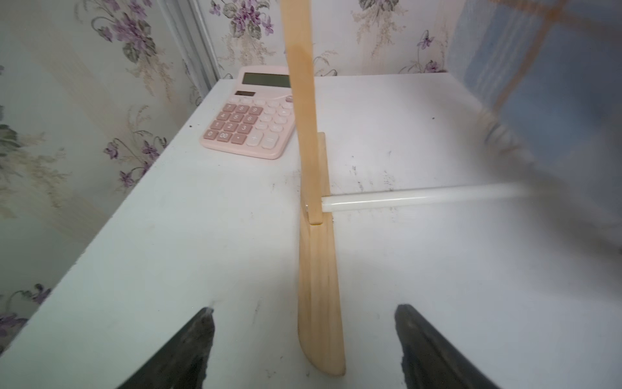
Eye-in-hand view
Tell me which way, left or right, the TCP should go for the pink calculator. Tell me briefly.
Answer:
The pink calculator is positioned to the gripper's left.
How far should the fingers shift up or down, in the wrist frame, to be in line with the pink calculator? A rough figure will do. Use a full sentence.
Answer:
Seen from the wrist camera, the pink calculator sits off the gripper axis vertically, at 3 centimeters up.
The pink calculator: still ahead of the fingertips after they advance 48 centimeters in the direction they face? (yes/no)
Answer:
no
